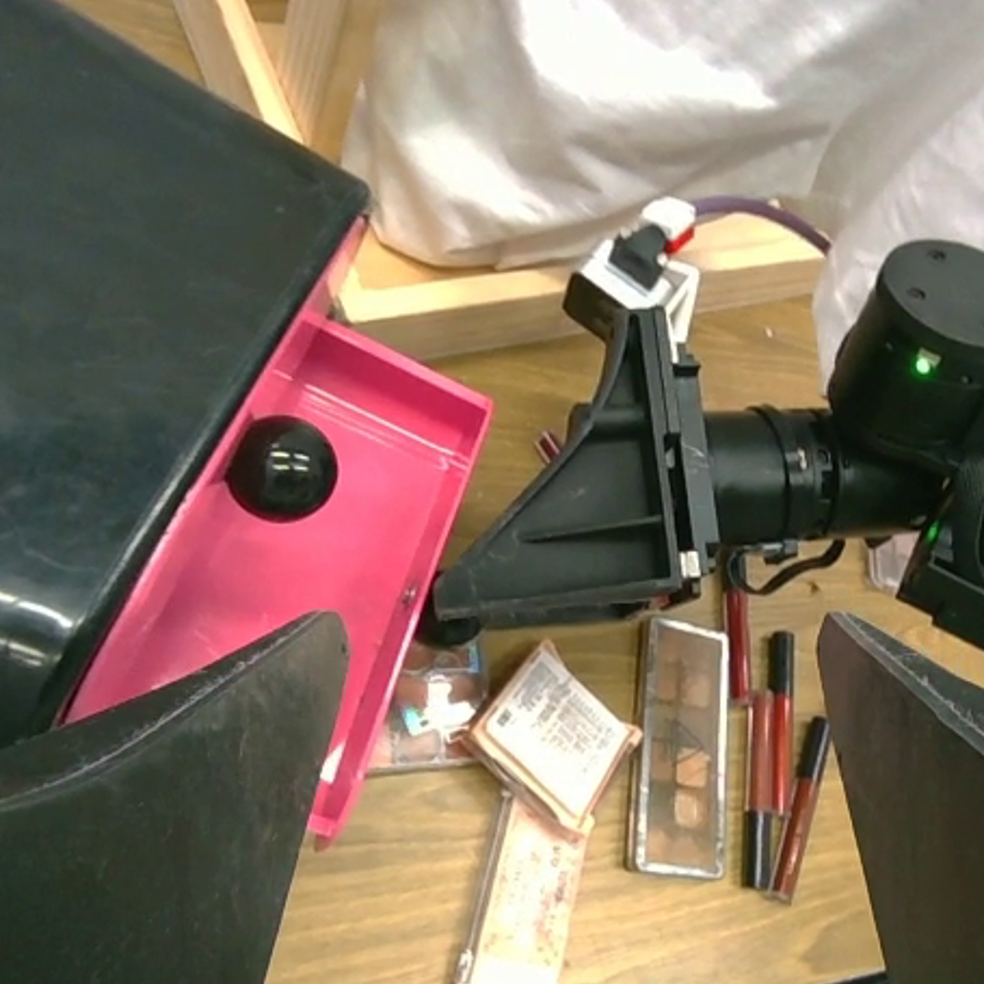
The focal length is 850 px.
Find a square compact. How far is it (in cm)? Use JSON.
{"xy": [550, 734], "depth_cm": 38.9}
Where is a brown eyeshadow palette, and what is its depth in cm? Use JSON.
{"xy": [682, 745], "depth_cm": 43.7}
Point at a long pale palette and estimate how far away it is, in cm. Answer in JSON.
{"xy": [520, 933], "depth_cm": 36.4}
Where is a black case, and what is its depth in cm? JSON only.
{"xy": [70, 323], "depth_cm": 19.5}
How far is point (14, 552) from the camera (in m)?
0.174
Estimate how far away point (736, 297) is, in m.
0.573
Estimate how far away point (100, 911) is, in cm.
8.1
